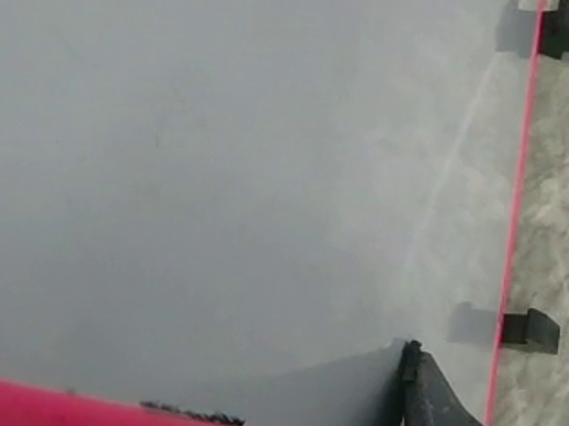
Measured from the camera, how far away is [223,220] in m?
0.102

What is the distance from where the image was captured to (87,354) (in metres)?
0.078

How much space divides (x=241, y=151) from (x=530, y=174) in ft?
0.841

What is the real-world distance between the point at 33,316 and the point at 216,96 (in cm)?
4.2

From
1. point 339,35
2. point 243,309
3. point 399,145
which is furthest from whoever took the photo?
point 399,145

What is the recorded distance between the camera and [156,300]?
89 millimetres

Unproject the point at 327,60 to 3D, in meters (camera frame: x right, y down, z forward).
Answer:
(0.008, -0.027, 0.130)

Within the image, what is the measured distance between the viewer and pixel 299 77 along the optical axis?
122 mm

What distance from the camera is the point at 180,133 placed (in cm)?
9.5

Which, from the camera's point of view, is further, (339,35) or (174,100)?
(339,35)

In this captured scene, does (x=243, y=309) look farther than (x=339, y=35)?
No

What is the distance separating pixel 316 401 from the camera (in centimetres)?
12.0

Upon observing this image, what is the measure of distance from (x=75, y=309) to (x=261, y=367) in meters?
0.037

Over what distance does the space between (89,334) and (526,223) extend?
11.04 inches

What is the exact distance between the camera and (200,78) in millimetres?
99

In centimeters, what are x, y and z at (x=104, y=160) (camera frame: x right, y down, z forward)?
(-2.0, -0.6, 8.4)

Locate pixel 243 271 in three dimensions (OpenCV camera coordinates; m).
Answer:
(-0.006, 0.009, 0.105)

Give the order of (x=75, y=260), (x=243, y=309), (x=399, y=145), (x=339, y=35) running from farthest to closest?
(x=399, y=145) → (x=339, y=35) → (x=243, y=309) → (x=75, y=260)

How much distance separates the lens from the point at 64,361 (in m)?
0.075

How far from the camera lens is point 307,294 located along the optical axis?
0.121 m

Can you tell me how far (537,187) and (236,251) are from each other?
26.0 cm
